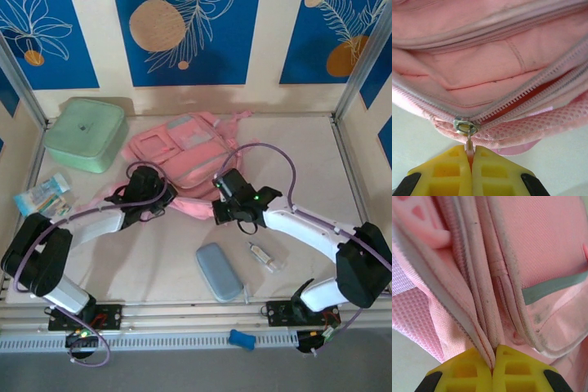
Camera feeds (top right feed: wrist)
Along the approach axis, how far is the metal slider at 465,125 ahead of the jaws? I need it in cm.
1.1 centimeters
